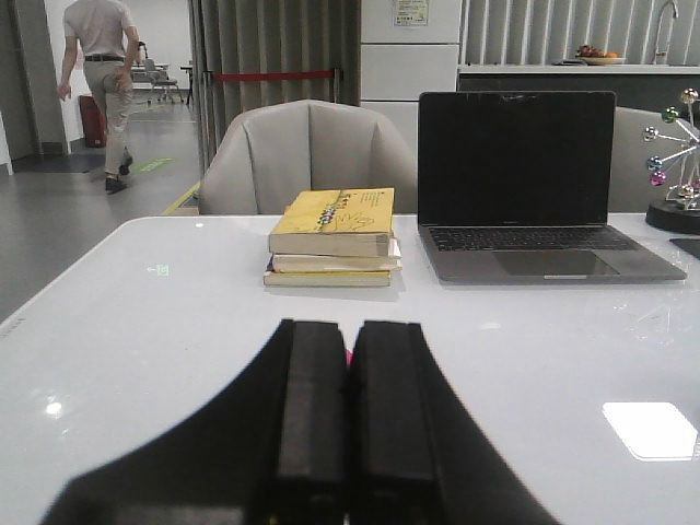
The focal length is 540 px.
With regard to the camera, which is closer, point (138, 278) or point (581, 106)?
point (138, 278)

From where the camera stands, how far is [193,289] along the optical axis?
2.105 feet

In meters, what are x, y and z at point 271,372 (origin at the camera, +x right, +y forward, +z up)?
(-0.014, 0.097, -0.024)

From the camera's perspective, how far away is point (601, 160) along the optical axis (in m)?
0.84

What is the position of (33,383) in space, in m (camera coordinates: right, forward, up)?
(-0.269, 0.461, -0.121)

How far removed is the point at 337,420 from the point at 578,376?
1.448ft

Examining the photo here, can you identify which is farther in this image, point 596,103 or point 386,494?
point 596,103

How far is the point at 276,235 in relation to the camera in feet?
2.12

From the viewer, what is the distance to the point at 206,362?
0.49m

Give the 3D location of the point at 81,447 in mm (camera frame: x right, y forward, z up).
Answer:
(-191, 386, -147)

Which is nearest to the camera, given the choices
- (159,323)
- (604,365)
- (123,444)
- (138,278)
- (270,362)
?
(270,362)

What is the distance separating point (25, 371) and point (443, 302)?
41.3cm

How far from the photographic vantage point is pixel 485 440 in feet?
0.27

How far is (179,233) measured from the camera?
2.756ft

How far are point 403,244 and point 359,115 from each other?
0.46m

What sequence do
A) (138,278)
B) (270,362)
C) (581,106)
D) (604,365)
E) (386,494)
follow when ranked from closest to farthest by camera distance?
(386,494) → (270,362) → (604,365) → (138,278) → (581,106)

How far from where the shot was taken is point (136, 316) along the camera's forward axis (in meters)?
0.58

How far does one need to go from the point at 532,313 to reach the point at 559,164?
340 millimetres

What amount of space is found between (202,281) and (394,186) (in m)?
0.55

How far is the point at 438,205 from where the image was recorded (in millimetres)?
832

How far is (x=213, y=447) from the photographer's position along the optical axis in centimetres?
7.4

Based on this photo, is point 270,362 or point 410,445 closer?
point 410,445

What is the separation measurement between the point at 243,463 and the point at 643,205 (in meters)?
1.12
